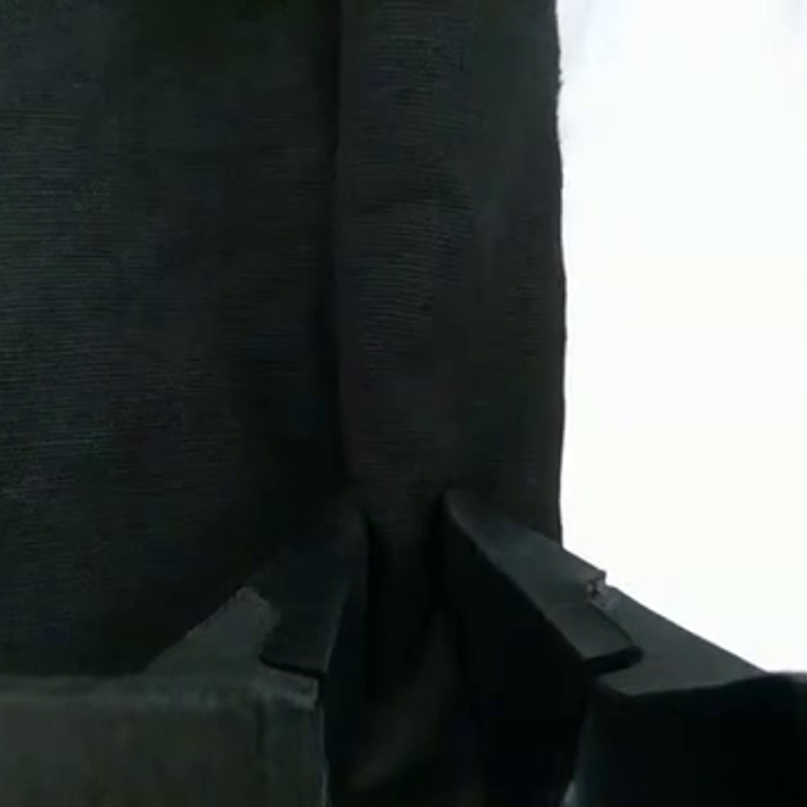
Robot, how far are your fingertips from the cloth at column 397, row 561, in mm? 10 mm
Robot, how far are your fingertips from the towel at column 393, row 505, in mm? 11 mm
